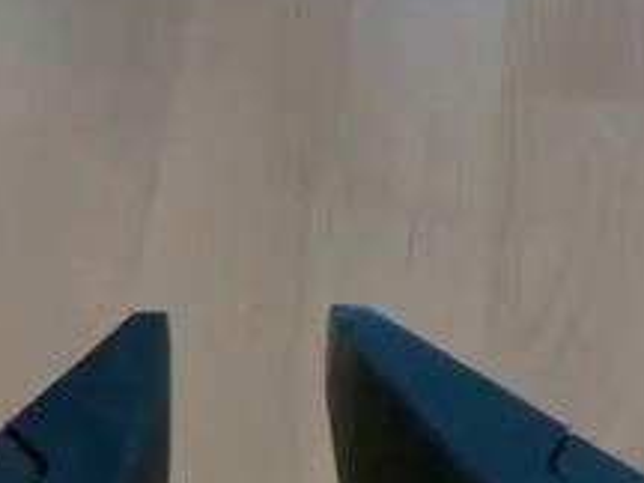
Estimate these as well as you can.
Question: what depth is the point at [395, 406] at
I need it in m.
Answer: The point at [395, 406] sits about 0.082 metres away.

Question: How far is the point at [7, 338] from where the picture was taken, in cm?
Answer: Approximately 27.3 centimetres.

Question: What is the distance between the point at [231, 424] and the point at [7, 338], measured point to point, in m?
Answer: Close to 0.071 metres.

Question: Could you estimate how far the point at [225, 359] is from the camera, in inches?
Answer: Roughly 10.5 inches from the viewpoint.

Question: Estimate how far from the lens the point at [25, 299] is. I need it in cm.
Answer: 27.7 centimetres from the camera.

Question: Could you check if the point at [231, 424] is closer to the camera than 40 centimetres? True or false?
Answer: True.

